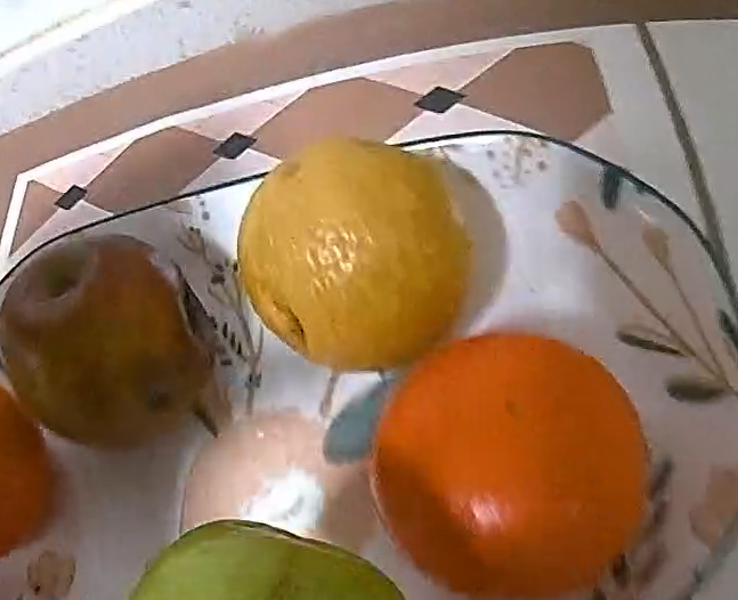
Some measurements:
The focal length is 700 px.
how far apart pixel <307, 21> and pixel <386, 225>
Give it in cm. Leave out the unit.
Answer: 17.2
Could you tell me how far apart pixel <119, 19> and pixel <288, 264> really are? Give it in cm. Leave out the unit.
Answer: 18.9
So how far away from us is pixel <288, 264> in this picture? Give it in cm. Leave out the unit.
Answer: 16.5
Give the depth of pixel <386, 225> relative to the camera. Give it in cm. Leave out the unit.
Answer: 16.0
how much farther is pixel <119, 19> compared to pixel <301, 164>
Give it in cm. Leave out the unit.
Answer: 11.3
